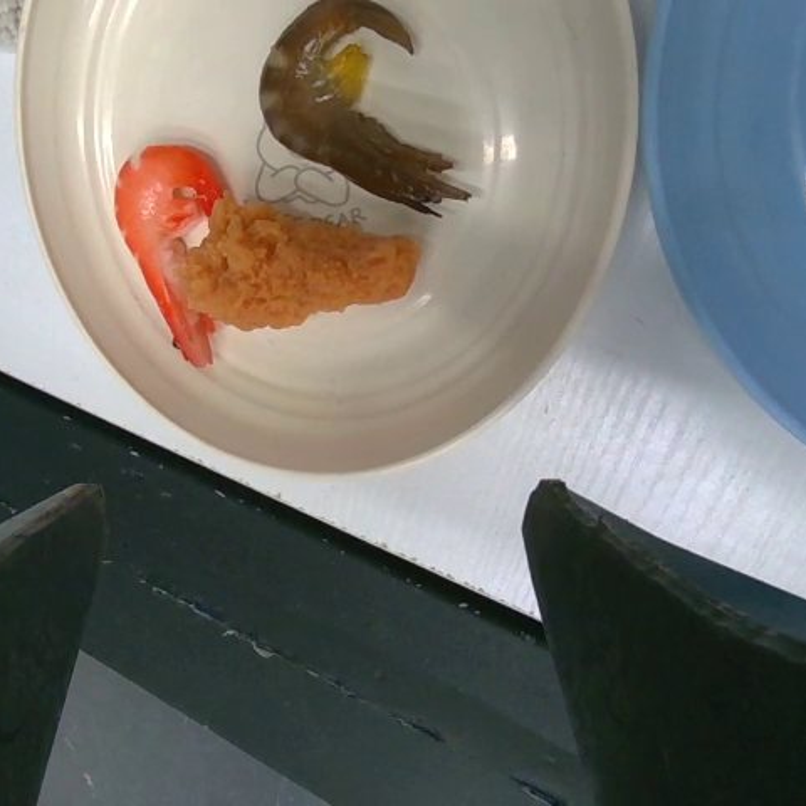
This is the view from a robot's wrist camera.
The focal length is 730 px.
If columns are counted from the image's left edge, is the dark shrimp at (348,101)'s column number minus the red shrimp at (163,210)'s positive or negative?
Positive.
If this photo were printed and then turned round through a full circle, which side would the red shrimp at (163,210) be on, right or left?
Left.
